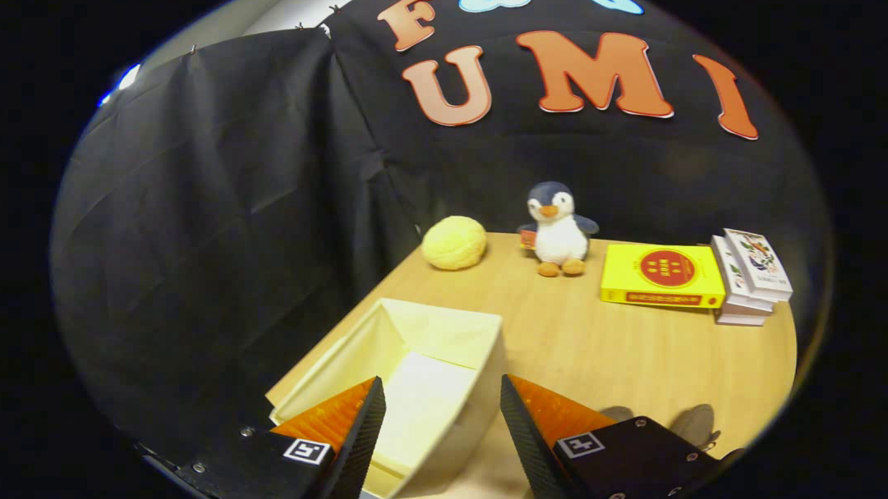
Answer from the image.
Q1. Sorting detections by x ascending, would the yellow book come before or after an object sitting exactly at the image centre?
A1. After

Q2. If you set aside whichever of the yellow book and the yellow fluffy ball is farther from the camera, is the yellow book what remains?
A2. Yes

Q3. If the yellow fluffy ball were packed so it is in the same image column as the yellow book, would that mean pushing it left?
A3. No

